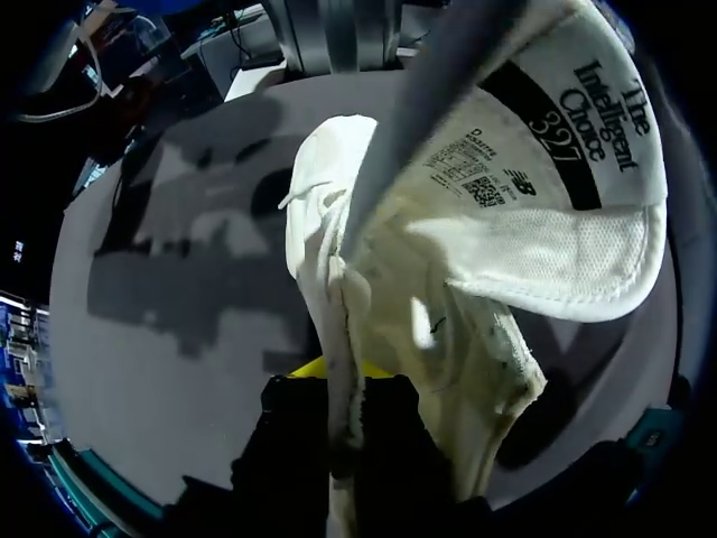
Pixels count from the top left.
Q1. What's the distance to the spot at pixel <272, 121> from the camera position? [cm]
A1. The spot at pixel <272, 121> sits about 23 centimeters away.

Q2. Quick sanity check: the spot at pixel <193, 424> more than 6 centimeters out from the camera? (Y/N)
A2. Y

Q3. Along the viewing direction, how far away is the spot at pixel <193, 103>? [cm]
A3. Roughly 151 centimeters from the viewpoint.

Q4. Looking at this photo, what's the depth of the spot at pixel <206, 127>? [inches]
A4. Maybe 9 inches.

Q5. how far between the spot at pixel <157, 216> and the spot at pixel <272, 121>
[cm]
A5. That's roughly 18 centimeters.

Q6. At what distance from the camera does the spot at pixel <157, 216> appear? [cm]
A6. I'd say 21 centimeters.

